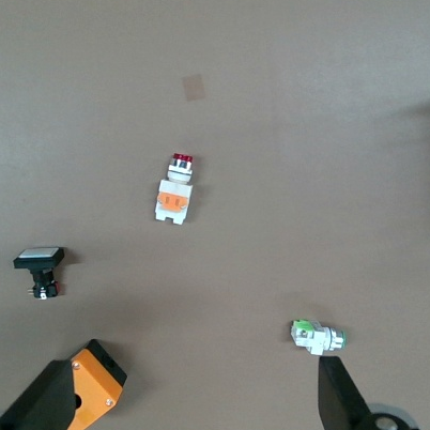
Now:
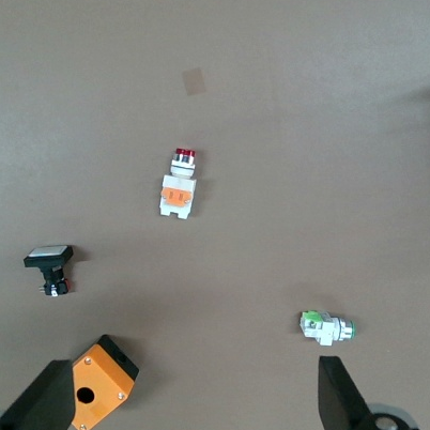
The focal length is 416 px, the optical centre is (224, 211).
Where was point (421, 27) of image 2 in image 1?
[419, 44]
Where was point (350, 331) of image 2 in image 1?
[340, 340]
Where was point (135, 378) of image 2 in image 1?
[123, 384]
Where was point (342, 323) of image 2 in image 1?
[333, 333]
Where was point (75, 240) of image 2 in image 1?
[67, 242]
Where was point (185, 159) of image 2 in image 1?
[182, 165]
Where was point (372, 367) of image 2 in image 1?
[360, 377]
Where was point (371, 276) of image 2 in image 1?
[362, 287]
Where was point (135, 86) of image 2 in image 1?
[134, 89]
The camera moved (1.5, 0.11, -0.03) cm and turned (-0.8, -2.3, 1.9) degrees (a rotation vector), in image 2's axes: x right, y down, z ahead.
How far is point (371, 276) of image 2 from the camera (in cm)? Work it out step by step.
Same point in image 1: (362, 287)
Lens distortion: small
Without the rotation = (362, 287) rotated by (0.8, 2.3, -1.9) degrees = (383, 277)
Disparity in x = 383 - 371 = 12 px
Pixels from centre = 383 - 224 = 159 px
Depth = (focal length × move right - pixels from centre × move ahead) / disparity = (416 × 1.5 - 159 × (-0.03)) / 12 = (624 - (-4.77)) / 12 = 628.77 / 12 = 52.4 cm
